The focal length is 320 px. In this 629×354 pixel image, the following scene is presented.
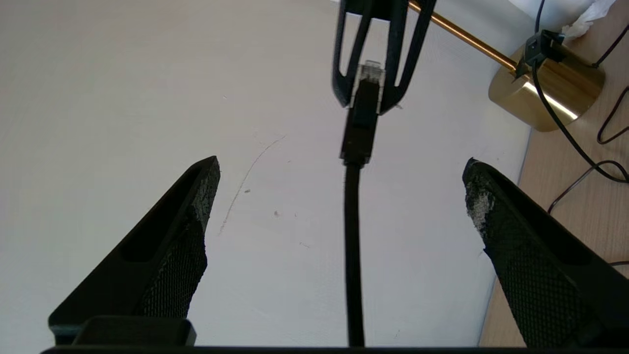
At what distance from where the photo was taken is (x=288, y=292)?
410 millimetres

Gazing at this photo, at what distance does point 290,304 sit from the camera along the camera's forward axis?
16.03 inches

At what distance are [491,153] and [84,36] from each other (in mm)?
656

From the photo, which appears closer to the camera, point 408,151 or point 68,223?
point 68,223

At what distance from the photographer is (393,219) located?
0.473 metres

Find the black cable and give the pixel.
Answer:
(353, 246)

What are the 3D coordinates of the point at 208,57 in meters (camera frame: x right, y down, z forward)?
(-0.160, -0.184, 0.477)

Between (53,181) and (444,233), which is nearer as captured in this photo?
(53,181)

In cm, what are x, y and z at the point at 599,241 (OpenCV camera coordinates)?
(34.1, 7.3, 37.7)

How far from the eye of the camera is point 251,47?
0.500 meters

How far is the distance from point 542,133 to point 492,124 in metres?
0.087

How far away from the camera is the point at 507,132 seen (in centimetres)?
57.6

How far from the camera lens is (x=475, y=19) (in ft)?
2.093

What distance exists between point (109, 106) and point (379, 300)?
44.7 cm

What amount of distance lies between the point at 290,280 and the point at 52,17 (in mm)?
484

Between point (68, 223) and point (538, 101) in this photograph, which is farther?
point (538, 101)

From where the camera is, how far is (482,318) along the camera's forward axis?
46.4 cm

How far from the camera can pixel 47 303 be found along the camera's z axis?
0.350 m
